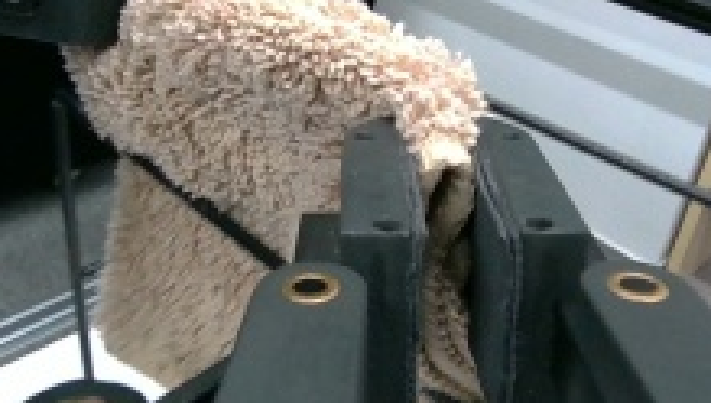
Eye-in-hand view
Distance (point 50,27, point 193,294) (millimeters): 77
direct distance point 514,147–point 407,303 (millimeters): 31
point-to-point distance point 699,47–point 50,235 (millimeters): 1367
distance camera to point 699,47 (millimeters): 1215
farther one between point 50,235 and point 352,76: point 50,235
